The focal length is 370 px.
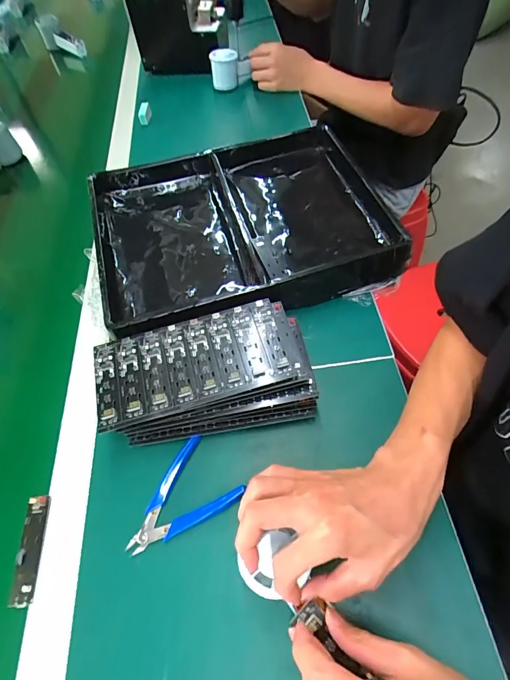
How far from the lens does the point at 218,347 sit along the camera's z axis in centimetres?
39.1

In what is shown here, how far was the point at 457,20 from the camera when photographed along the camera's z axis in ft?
1.74

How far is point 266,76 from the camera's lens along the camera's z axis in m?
0.75

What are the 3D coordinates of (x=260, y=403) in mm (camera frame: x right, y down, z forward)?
(6, 64, 379)

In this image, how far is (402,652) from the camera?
23.2cm

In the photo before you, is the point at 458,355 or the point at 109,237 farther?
the point at 109,237

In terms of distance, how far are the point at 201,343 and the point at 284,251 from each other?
0.17 metres

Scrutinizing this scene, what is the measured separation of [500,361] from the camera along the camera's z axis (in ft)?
0.99

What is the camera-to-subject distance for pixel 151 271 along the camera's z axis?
1.632 feet

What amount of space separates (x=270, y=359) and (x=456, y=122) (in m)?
0.82

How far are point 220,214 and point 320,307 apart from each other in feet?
0.63

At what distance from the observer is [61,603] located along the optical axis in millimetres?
332

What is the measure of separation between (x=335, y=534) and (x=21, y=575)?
30.7 centimetres

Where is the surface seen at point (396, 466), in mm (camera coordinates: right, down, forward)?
(110, 98, 290)

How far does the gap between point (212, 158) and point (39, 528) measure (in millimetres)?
514

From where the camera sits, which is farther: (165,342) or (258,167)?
(258,167)

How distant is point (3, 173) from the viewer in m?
0.75

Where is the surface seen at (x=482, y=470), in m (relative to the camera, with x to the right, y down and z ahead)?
(0.253, 0.145, 0.414)

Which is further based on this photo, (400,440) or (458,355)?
(458,355)

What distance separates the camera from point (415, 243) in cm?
103.4

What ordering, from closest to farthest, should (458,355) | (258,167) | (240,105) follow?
(458,355) → (258,167) → (240,105)

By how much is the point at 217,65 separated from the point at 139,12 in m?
0.22

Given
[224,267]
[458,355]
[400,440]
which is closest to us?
[400,440]
